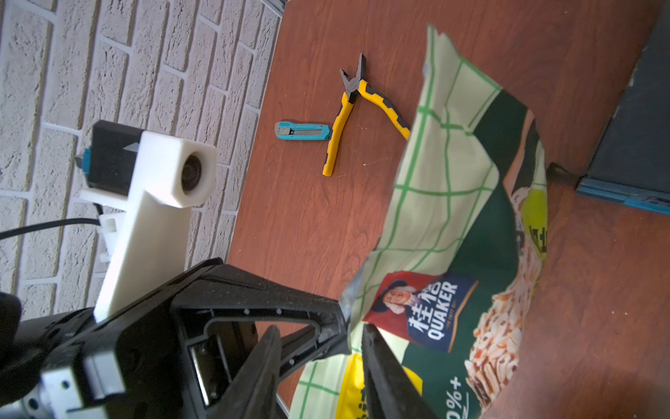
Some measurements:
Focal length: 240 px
<question>distance from fingertips to the teal cutter at (x=289, y=131) in mm?</question>
<answer>Around 415 millimeters</answer>
